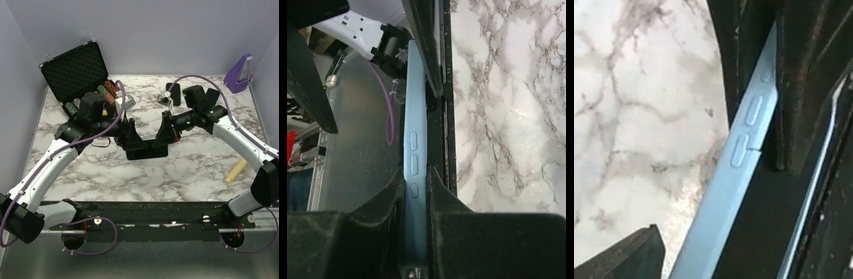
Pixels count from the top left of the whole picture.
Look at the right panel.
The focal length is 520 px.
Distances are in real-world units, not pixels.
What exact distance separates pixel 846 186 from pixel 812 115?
34.4 centimetres

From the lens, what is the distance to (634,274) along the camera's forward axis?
0.128 meters

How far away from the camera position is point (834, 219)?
0.483 meters

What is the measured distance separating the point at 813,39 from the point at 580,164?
0.943ft

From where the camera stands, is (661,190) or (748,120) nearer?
(748,120)

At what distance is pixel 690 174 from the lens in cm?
43.8

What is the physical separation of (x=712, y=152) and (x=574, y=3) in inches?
6.27

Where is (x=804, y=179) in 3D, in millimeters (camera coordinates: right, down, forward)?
(35, 15, 197)

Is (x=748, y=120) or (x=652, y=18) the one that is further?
(x=652, y=18)

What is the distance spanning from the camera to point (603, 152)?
41.5 cm

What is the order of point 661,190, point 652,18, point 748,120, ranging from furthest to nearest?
point 652,18 > point 661,190 > point 748,120

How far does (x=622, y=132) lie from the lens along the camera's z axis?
42.5 centimetres

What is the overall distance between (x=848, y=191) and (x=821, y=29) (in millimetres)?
362

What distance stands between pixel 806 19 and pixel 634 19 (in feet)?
1.078

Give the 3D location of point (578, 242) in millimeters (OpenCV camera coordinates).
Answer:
(-95, 74, 388)

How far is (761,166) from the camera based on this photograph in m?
0.162

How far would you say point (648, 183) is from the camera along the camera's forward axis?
42.1 centimetres

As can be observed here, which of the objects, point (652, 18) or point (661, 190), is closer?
point (661, 190)

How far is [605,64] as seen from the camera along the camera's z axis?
435 millimetres

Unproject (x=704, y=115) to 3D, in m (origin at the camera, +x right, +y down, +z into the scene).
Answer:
(-0.007, -0.020, 0.458)

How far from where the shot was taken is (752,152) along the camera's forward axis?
0.154m

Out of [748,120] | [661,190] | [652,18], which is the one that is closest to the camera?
[748,120]

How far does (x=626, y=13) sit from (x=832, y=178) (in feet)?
0.772
